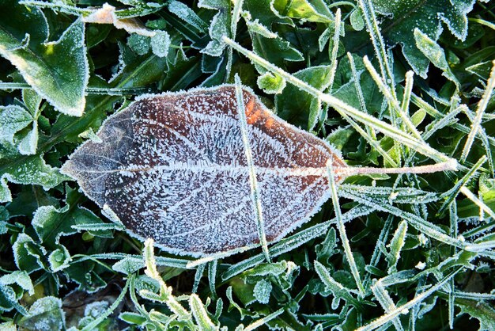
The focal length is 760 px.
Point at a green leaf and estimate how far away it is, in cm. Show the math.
Position in the image: (65, 220)
Opposite edges: (32, 225), (98, 217)
Apparent size = sqrt((98 - 32)^2 + (225 - 217)^2) = 66 px
Actual size: about 1.8 cm
Depth = focal length * actual size / apparent size = 760 * 1.8 / 66 = 20.7 cm
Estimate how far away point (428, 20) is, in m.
0.204
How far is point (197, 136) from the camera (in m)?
0.191
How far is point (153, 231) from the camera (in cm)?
19.7
